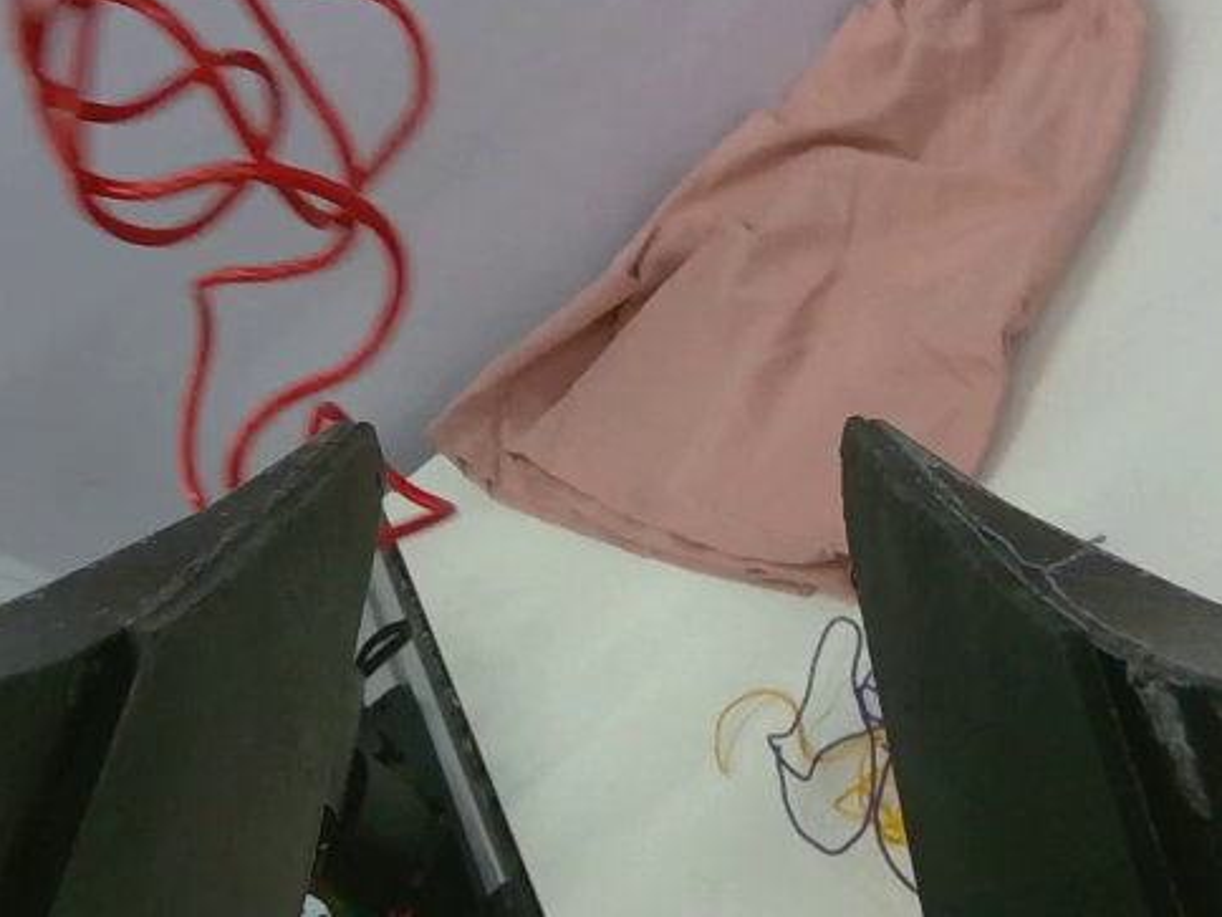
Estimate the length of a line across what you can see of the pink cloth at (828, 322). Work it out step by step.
True size ~ 44.3 cm
Edges: (605, 540), (1145, 15)
Apparent size = sqrt((1145 - 605)**2 + (540 - 15)**2) = 753 px
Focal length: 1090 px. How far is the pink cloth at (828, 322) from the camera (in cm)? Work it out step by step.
Depth = focal length * true size / apparent size = 1090 * 44.3 / 753 = 64.1 cm
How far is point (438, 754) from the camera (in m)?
0.561
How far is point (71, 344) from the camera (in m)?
0.688
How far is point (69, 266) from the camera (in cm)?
67.0
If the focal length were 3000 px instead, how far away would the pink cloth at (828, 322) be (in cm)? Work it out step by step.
Depth = focal length * true size / apparent size = 3000 * 44.3 / 753 = 176.5 cm
